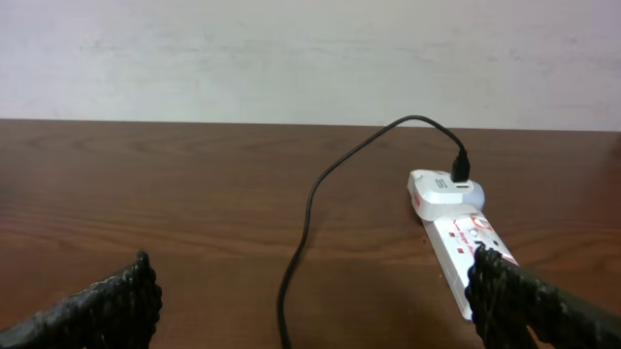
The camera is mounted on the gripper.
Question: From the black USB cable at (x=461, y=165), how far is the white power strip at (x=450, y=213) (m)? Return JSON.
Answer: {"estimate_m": 0.053}

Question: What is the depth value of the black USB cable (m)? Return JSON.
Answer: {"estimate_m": 0.331}

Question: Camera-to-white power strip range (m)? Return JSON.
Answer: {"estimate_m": 0.323}

